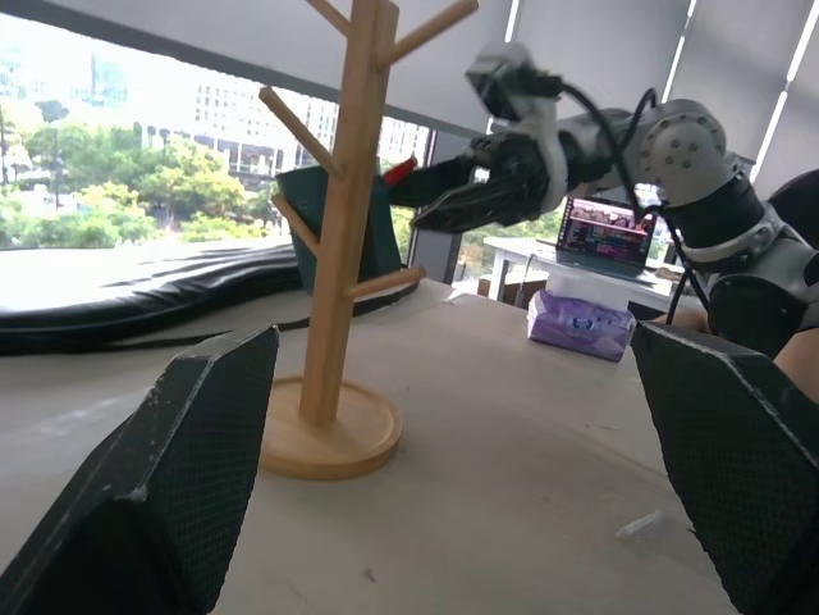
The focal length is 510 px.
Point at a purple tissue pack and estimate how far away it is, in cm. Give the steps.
Pixel: (579, 326)
Endpoints: (573, 349), (586, 301)
Size in the image = sqrt((586 - 573)^2 + (349 - 301)^2) = 50 px
True size: about 6.6 cm
Distance = focal length * true size / size in the image = 510 * 6.6 / 50 = 67.3 cm
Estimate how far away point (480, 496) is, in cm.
32.4
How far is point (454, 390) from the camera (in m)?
0.47
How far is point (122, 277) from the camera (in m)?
0.53
